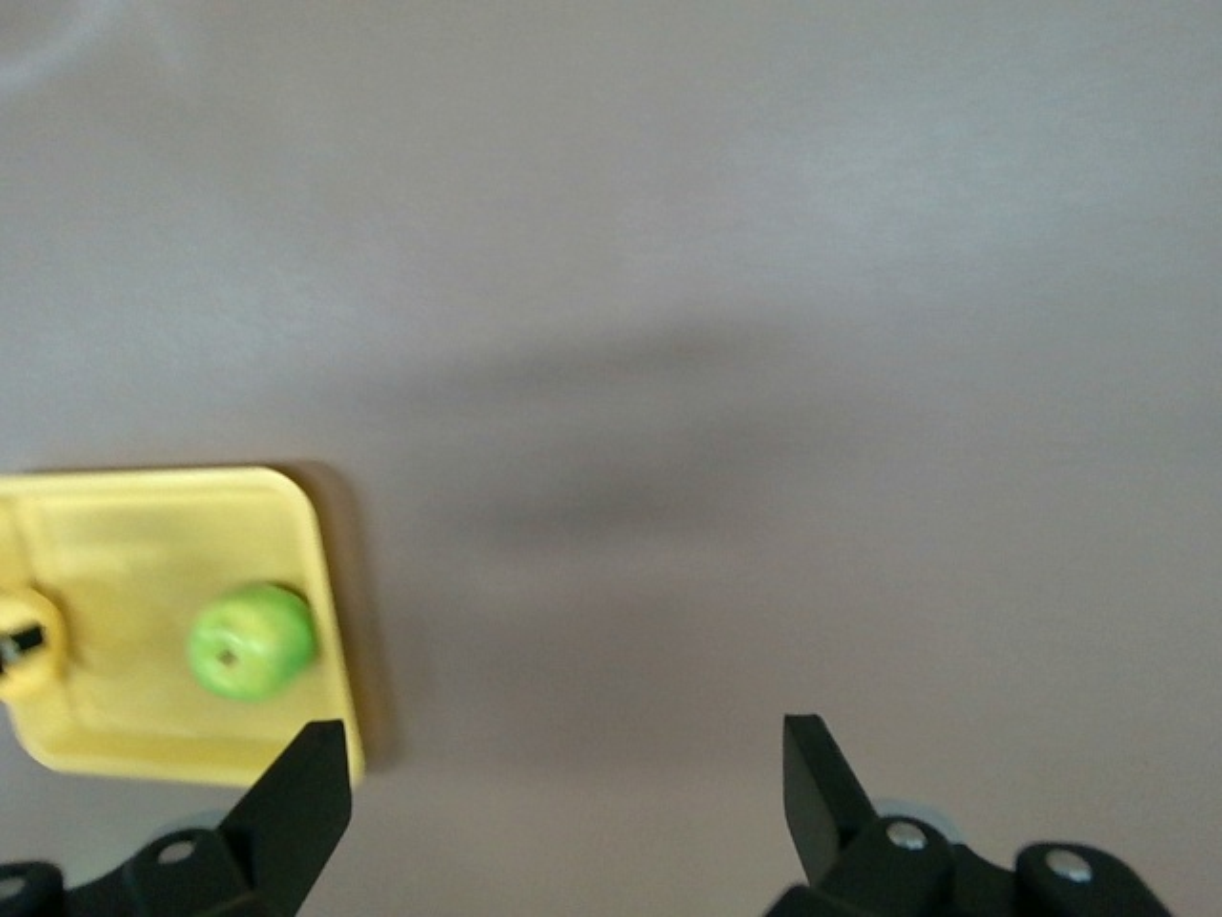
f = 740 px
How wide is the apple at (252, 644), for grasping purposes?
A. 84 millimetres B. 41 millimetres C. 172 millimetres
A
